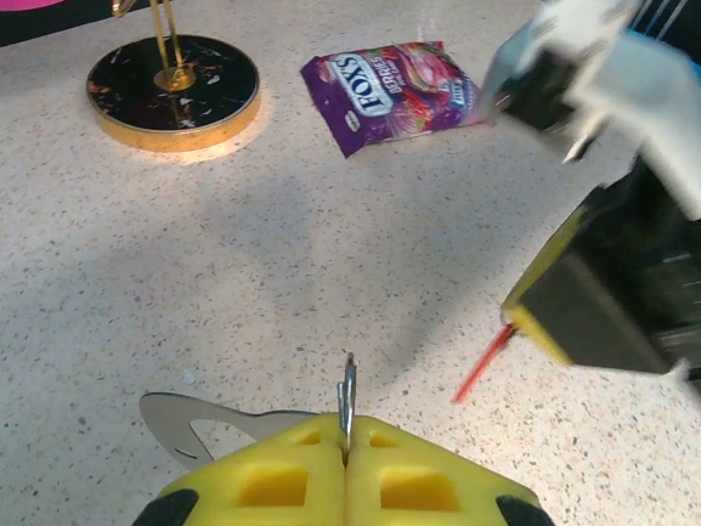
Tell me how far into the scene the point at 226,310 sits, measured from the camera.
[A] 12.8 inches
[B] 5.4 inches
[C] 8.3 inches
A
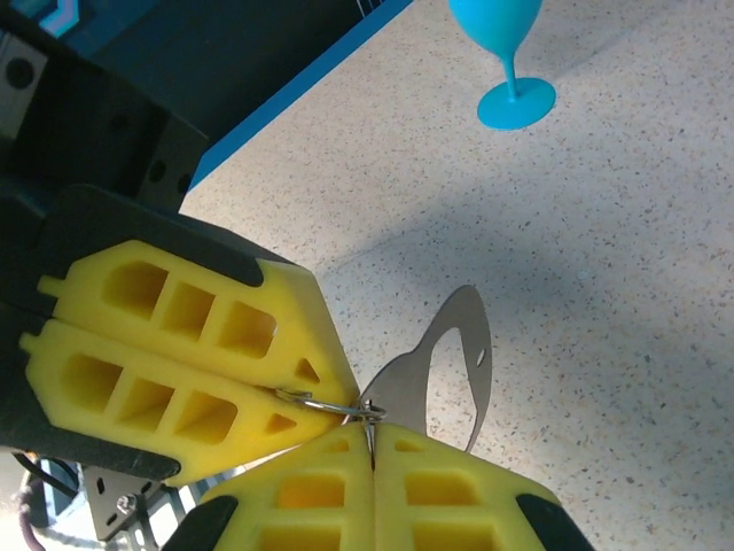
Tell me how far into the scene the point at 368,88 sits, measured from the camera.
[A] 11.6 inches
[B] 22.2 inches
B
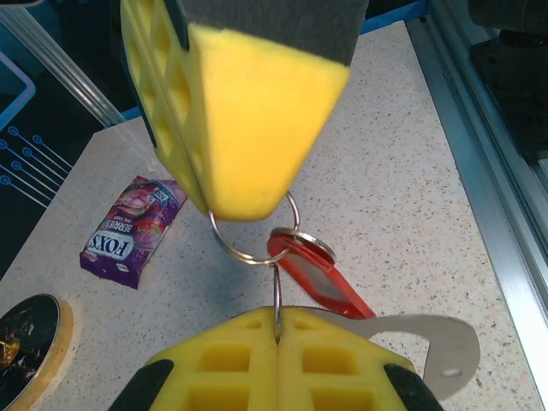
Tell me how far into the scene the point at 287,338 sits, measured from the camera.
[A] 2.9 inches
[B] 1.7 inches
A
